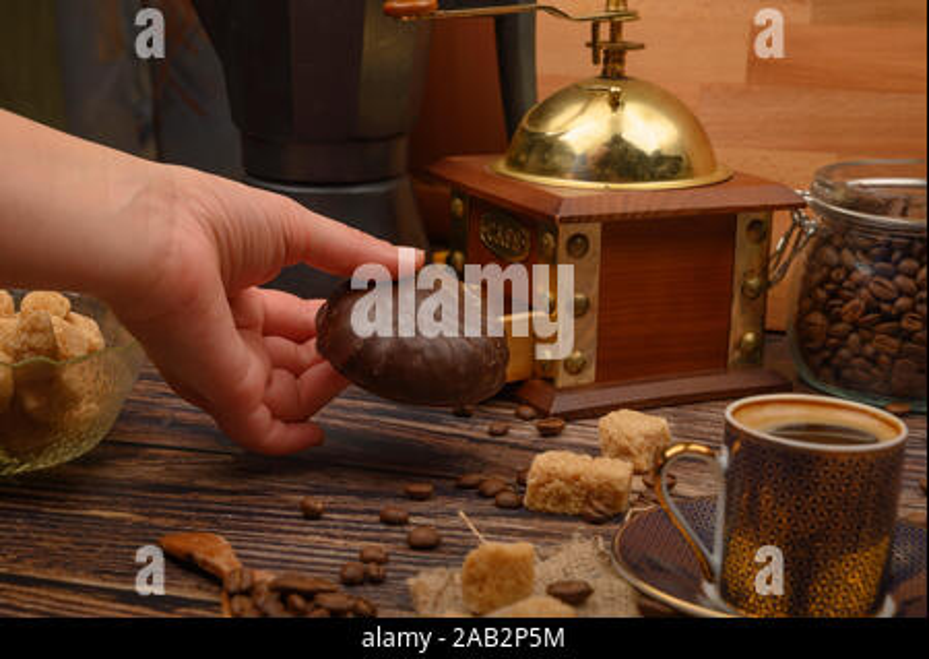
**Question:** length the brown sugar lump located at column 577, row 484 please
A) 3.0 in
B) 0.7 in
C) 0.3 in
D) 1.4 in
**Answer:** D) 1.4 in

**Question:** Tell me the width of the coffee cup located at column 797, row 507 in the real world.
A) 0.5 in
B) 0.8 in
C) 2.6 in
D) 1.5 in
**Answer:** C) 2.6 in

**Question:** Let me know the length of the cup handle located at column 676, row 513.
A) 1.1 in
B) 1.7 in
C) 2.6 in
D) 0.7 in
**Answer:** B) 1.7 in

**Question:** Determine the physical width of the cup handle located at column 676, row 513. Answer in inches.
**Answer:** 0.7 in

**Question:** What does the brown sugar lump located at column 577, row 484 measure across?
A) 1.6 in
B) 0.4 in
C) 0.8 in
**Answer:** C) 0.8 in

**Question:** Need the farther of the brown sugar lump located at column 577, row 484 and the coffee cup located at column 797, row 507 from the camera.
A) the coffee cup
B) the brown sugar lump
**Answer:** B) the brown sugar lump

